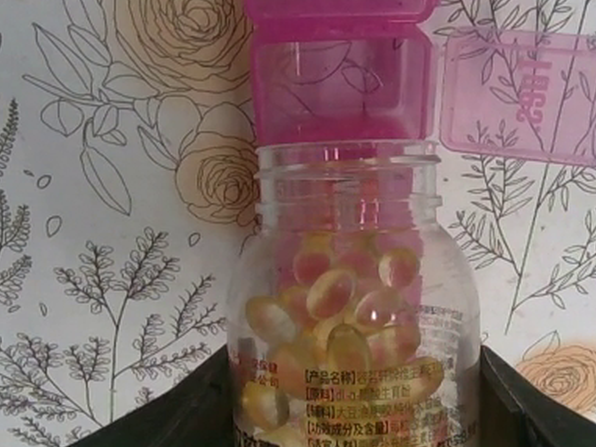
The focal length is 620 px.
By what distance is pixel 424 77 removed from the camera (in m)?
0.137

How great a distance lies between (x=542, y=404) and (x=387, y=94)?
74 mm

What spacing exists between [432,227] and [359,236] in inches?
0.71

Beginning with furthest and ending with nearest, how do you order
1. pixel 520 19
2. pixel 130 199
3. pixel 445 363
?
1. pixel 130 199
2. pixel 520 19
3. pixel 445 363

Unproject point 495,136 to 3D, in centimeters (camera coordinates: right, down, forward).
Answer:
(5.3, -2.3, 16.4)

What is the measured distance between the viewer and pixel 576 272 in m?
0.188

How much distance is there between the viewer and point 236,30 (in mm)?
149

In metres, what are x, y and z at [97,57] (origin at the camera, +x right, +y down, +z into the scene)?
(-0.046, -0.038, 0.151)

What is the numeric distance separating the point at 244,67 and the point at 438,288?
0.075 metres

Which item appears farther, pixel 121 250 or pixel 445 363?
pixel 121 250

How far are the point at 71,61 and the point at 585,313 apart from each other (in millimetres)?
170

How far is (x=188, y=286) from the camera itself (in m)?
0.184

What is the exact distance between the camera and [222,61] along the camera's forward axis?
15.2 cm

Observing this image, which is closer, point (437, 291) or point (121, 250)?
point (437, 291)

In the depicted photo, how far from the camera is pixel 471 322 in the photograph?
11.9 centimetres

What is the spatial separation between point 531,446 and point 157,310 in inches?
5.07

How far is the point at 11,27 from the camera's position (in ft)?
0.483

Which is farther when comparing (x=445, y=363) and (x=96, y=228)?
(x=96, y=228)

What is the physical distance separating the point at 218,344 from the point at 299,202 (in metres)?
0.095

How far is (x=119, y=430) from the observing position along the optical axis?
0.092 metres

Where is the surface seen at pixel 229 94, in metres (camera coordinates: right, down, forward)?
(-0.016, -0.031, 0.156)

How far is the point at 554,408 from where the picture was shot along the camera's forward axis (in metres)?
0.093

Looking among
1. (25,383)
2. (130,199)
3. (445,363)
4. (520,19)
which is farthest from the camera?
(25,383)
